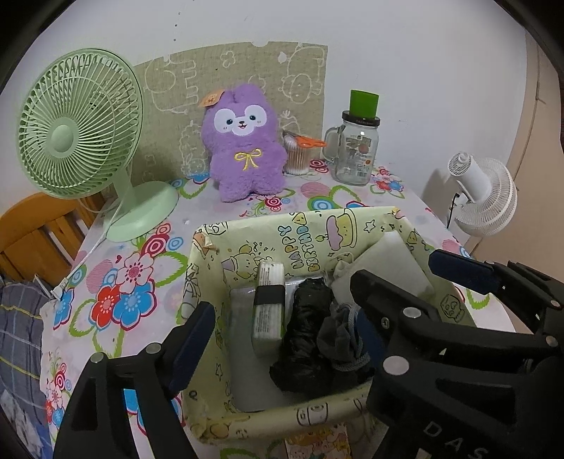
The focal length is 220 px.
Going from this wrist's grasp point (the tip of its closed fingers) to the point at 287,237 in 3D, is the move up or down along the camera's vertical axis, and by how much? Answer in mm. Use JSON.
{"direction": "up", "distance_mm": 43}

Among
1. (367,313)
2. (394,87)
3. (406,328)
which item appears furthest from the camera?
(394,87)

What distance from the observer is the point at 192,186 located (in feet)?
1.324

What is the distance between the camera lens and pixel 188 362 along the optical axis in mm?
75

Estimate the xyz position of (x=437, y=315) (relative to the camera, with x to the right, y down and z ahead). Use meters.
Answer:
(0.056, 0.025, 0.062)

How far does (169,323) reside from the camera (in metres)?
0.207

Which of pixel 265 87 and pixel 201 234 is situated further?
pixel 265 87

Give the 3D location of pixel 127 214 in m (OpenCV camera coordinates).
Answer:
(-0.280, -0.058, 0.310)

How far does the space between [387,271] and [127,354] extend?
0.281m

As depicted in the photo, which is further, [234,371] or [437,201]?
[437,201]

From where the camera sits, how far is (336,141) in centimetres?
37.3

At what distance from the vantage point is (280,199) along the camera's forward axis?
0.363m

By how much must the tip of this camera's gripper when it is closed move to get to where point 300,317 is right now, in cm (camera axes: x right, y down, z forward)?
(1.4, 2.7, 5.2)

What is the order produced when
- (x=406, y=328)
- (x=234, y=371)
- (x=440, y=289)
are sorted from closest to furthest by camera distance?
1. (x=406, y=328)
2. (x=440, y=289)
3. (x=234, y=371)

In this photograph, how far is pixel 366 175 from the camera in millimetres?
379

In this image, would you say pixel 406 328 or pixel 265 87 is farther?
pixel 265 87

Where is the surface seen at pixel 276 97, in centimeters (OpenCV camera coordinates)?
(-1.5, -30.3, 36.5)

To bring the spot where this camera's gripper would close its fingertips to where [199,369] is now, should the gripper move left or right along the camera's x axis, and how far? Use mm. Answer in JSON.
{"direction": "left", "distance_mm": 48}

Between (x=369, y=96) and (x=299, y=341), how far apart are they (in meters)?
0.373

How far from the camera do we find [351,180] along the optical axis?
39.1 centimetres

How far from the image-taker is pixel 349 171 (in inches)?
14.99

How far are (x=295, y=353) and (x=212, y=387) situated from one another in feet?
0.233

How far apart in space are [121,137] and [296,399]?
0.340m

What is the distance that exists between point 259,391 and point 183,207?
321 mm

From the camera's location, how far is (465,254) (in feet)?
0.911

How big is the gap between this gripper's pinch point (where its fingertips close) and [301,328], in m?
0.058

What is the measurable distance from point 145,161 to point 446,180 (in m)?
0.964
